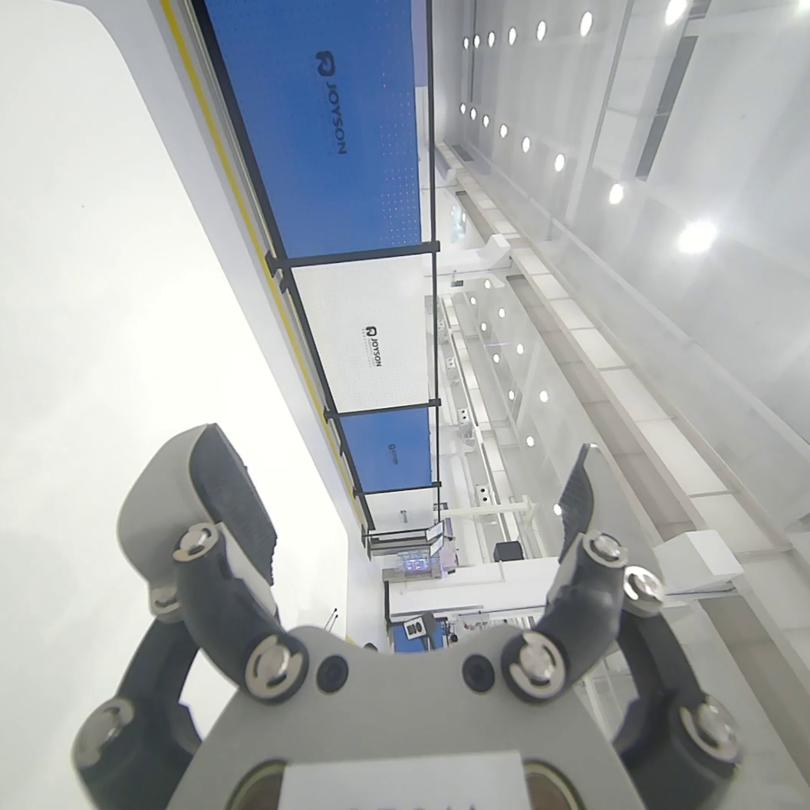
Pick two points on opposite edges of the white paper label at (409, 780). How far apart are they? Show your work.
Real size ≈ 3.3 cm
Endpoints: (283, 780), (524, 780)
Size in the image = 524 - 283 = 241 px
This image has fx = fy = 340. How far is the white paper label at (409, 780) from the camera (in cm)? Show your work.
Depth = focal length × real size / size in the image = 340 × 3.3 / 241 = 4.7 cm
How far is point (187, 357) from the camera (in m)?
0.342
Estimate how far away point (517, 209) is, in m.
6.158
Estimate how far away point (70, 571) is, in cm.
20.5
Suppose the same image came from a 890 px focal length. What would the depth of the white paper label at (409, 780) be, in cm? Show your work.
Depth = focal length × real size / size in the image = 890 × 3.3 / 241 = 12.2 cm
